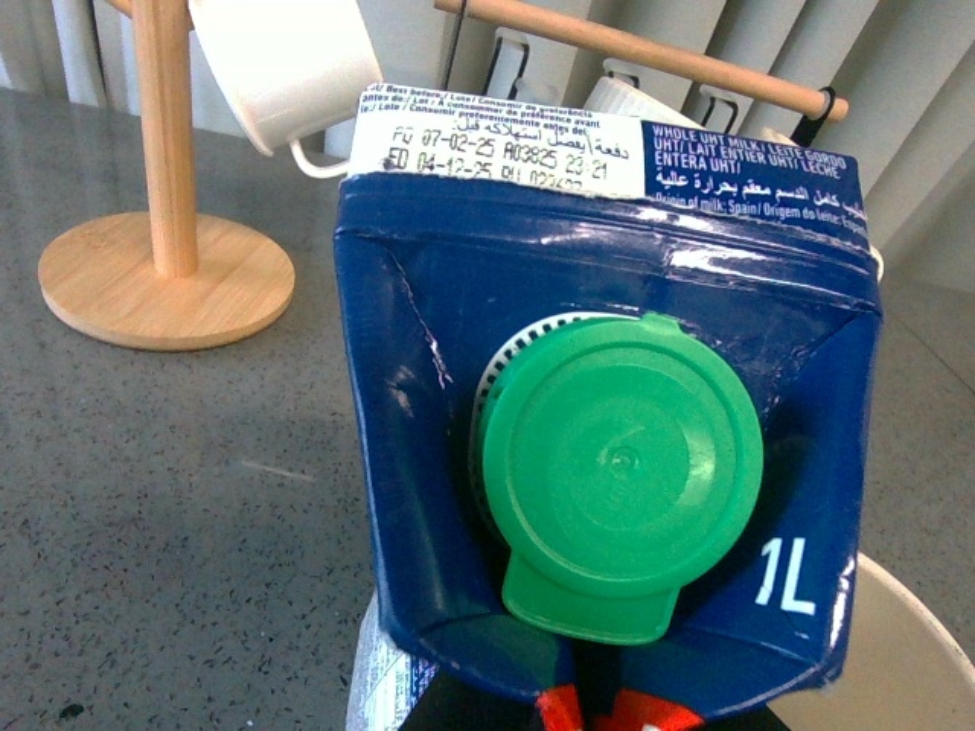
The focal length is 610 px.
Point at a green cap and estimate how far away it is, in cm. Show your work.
Location: (620, 433)
Endpoints: (602, 319), (648, 640)
Size in the image = sqrt((648 - 602)**2 + (640 - 319)**2) = 324 px
Actual size ~ 3.6 cm
Depth = focal length * actual size / size in the image = 610 * 3.6 / 324 = 6.8 cm
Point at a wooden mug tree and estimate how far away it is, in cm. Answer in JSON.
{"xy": [168, 277], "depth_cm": 32.8}
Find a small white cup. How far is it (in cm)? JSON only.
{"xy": [293, 61], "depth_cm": 25.5}
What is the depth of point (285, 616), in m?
0.22
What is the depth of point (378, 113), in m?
0.08
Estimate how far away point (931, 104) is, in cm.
55.3
